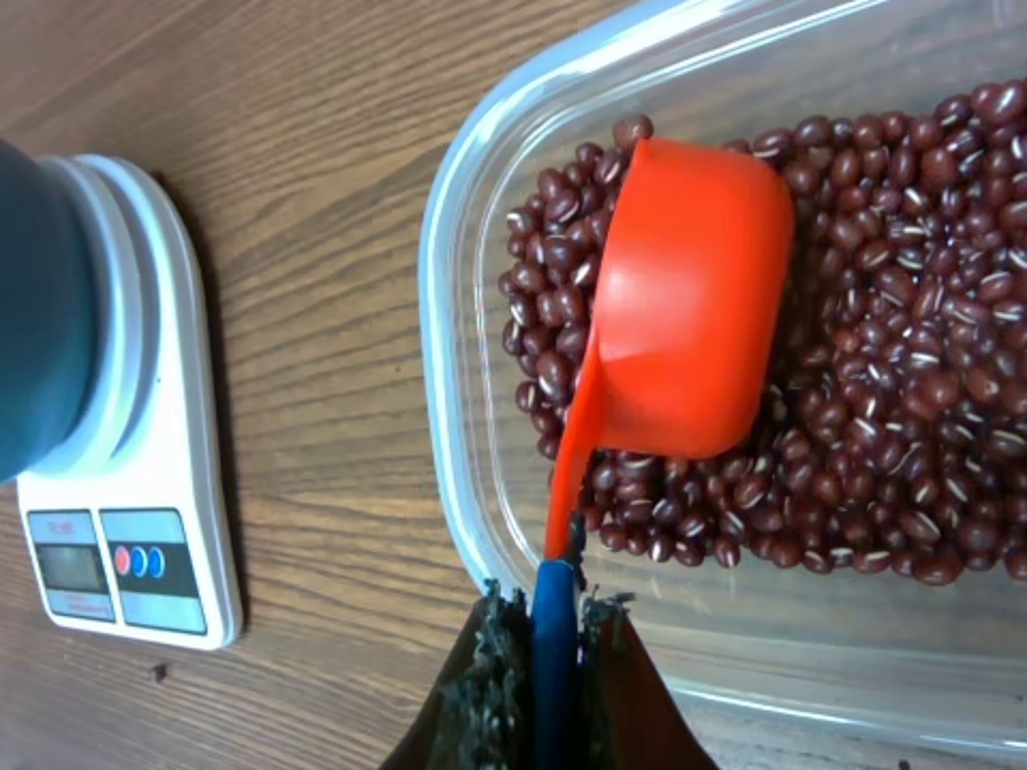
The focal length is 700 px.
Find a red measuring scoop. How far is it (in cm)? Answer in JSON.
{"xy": [698, 238], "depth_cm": 12.3}
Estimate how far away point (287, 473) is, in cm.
27.8
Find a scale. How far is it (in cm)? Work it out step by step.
Position in the image: (118, 495)
Edges: (81, 156), (140, 638)
Apparent span = sqrt((140 - 81)**2 + (638 - 156)**2) = 486 px
Real span ~ 21.3 cm
Distance from the camera = focal length * real span / apparent span = 700 * 21.3 / 486 = 30.7 cm
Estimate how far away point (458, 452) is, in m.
0.14
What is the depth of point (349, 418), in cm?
25.9
